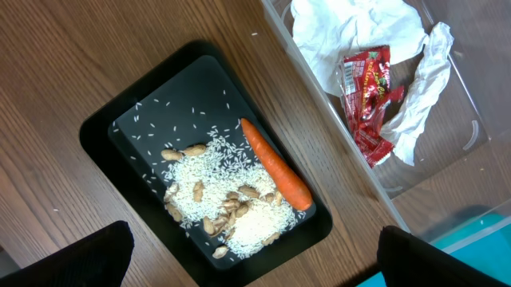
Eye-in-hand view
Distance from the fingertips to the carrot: 22.0 centimetres.
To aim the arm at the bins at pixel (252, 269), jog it 0.5 centimetres left and 23.1 centimetres down.
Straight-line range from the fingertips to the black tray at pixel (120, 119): 29.0 centimetres.
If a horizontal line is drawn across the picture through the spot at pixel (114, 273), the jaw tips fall above it.
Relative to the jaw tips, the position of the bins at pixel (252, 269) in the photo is lower.
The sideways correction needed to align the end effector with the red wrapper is 12.7 centimetres right.
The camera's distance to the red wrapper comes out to 29.2 centimetres.
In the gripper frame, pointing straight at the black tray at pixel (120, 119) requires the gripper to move down.
